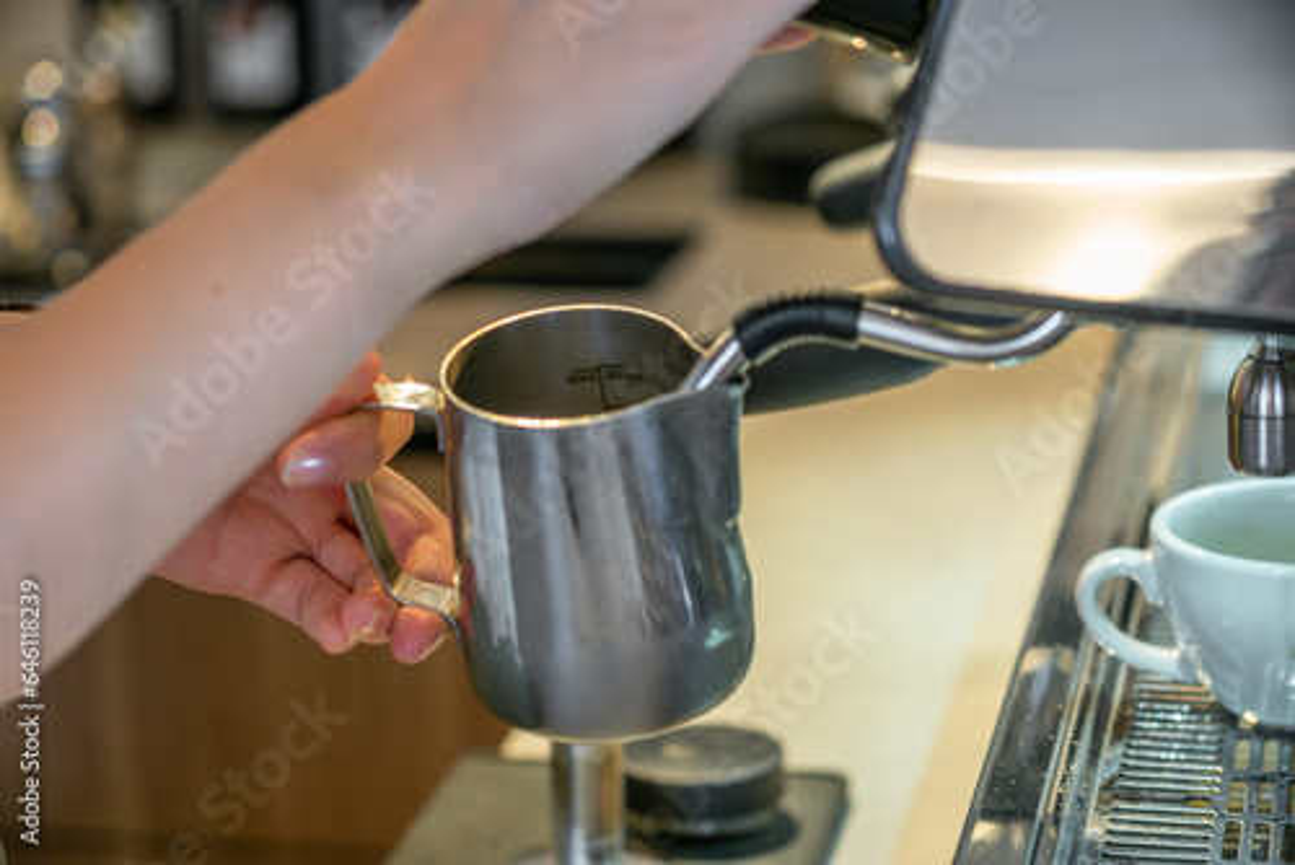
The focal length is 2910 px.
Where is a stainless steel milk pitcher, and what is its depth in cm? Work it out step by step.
Location: (584, 524)
Opposite edges: (542, 312), (625, 736)
Apparent size = sqrt((625 - 542)**2 + (736 - 312)**2) = 432 px
Physical size ~ 11.6 cm
Distance from the camera = focal length * physical size / apparent size = 2910 * 11.6 / 432 = 78.1 cm
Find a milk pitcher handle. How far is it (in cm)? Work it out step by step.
Location: (374, 521)
Opposite edges: (392, 381), (407, 604)
Apparent size = sqrt((407 - 392)**2 + (604 - 381)**2) = 224 px
Physical size ~ 6.3 cm
Distance from the camera = focal length * physical size / apparent size = 2910 * 6.3 / 224 = 81.8 cm
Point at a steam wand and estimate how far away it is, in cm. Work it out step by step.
Location: (871, 330)
Opposite edges: (710, 345), (1073, 325)
Apparent size = sqrt((1073 - 710)**2 + (345 - 325)**2) = 364 px
Physical size ~ 9.2 cm
Distance from the camera = focal length * physical size / apparent size = 2910 * 9.2 / 364 = 73.5 cm
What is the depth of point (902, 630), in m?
1.191
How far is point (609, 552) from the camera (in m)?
0.770
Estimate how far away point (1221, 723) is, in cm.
89.6
